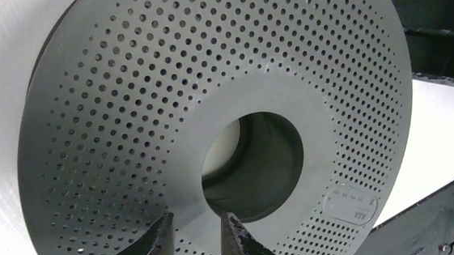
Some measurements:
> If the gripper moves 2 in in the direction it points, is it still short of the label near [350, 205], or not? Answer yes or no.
No
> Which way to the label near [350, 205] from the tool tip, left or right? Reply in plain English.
Right, as far as I can tell.
